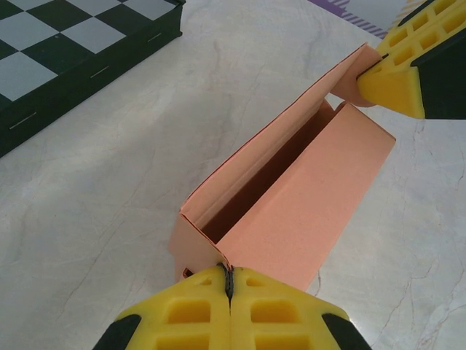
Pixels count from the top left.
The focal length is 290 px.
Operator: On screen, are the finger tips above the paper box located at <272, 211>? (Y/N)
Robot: N.
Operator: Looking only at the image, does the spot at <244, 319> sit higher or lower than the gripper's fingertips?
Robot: The spot at <244, 319> is lower in the image.
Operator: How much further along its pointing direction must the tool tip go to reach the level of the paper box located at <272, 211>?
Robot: 40 millimetres more.
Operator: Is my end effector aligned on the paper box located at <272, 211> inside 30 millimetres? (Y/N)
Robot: Y
